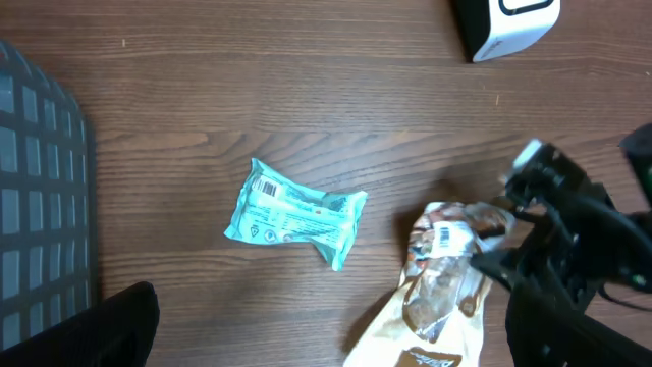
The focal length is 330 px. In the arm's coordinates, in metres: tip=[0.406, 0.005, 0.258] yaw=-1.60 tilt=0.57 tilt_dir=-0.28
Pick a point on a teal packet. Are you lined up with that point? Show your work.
Teal packet: at (286, 212)
Going straight down, the gripper lands at: (288, 241)
Gap right in the image ≈ -0.002 m
Gap up in the image ≈ 0.029 m
Image right, in the arm's axes = (cos(yaw), sin(yaw)) = (cos(-1.60), sin(-1.60)) = (-0.029, -1.000)
Image up, in the arm's axes = (-sin(yaw), cos(yaw)) = (1.000, -0.029)
Move = gap right × image right + gap up × image up = -0.002 × (-0.029, -1.000) + 0.029 × (1.000, -0.029) = (0.029, 0.001) m
Goal = tip + move = (0.406, 0.005) + (0.029, 0.001) = (0.435, 0.006) m
Distance to move = √(0.029² + 0.001²) = 0.029 m
Lined up (within 0.02 m)? 0.029 ≥ 0.02, so no
